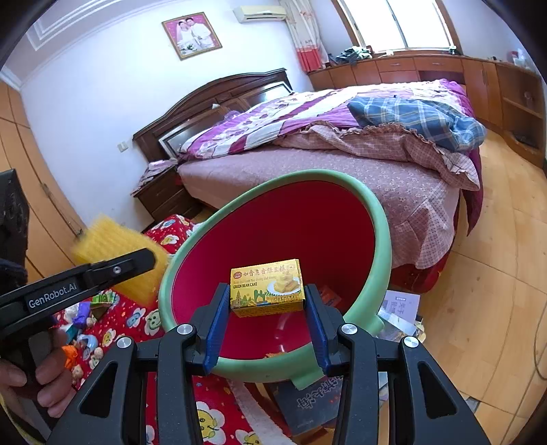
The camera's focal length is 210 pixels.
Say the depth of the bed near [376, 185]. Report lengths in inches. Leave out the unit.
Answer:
15.8
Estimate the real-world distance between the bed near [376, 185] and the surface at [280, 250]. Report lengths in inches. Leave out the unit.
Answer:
10.2
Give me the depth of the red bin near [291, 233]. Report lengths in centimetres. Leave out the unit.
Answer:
31.6
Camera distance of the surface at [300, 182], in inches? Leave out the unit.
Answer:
10.4
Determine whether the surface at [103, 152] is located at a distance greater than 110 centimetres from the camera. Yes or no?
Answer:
Yes
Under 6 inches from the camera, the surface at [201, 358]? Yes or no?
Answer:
Yes
